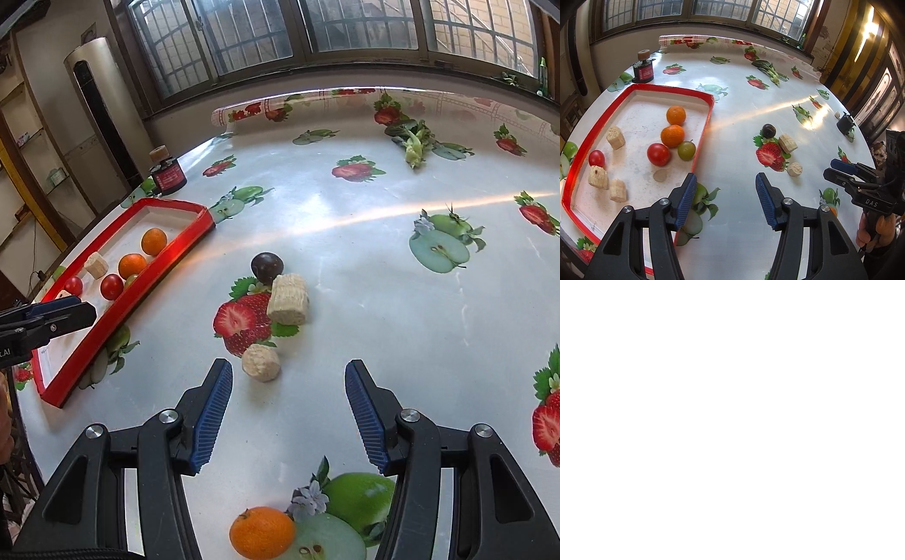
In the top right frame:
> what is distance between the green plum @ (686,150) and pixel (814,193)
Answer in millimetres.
236 mm
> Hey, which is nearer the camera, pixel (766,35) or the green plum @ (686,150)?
The green plum @ (686,150)
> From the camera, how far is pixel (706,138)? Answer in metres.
0.222 m
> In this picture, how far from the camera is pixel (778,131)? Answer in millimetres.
268 mm
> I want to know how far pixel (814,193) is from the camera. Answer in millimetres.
193 mm
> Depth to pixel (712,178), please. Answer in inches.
7.1 in
